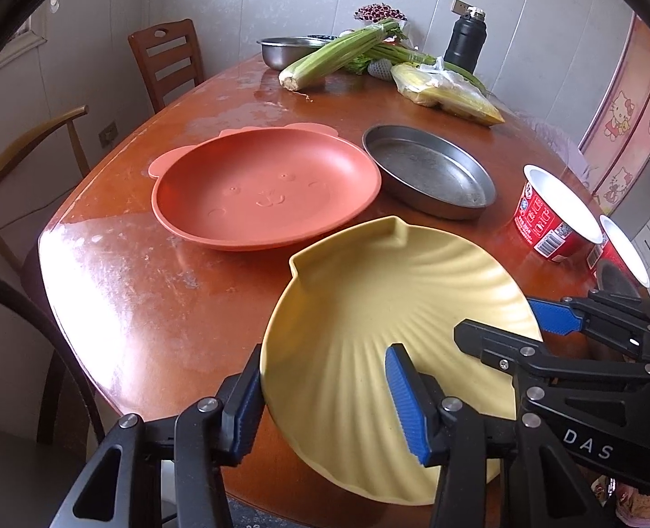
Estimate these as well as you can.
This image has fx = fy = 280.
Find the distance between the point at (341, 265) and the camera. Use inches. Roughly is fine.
about 6 in
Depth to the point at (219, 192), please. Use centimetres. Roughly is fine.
about 19 cm
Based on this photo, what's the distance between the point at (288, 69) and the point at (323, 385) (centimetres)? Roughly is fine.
about 43 cm
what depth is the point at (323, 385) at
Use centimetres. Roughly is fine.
about 11 cm
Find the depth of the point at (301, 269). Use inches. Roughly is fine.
about 5 in
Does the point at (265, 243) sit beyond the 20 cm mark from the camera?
no
